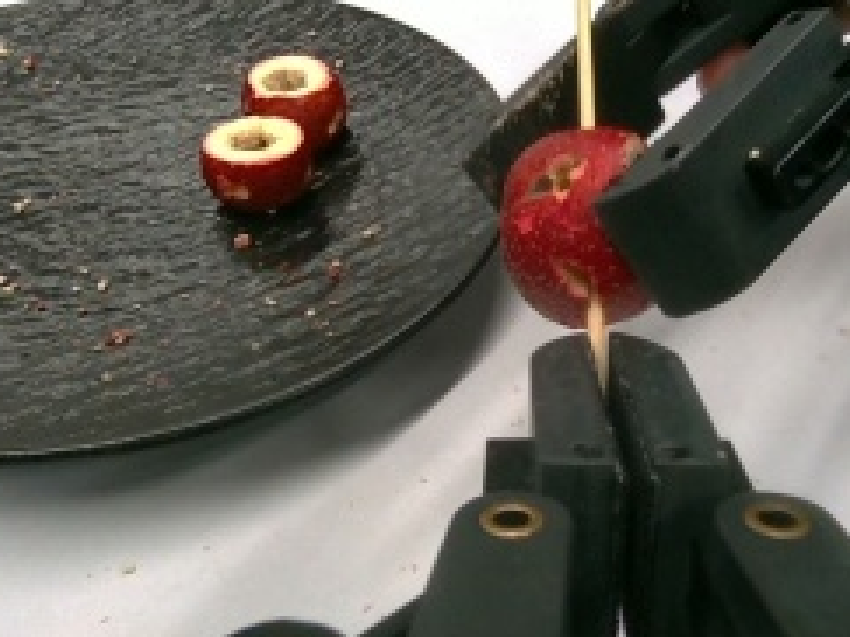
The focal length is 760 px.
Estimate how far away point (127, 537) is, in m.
0.16
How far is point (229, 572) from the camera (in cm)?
15.3
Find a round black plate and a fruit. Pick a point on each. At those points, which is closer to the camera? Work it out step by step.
Round black plate: at (33, 309), depth ~ 18.1 cm
Fruit: at (564, 260), depth ~ 9.2 cm
Depths: 9.2 < 18.1
Answer: fruit
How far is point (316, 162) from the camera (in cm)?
23.0
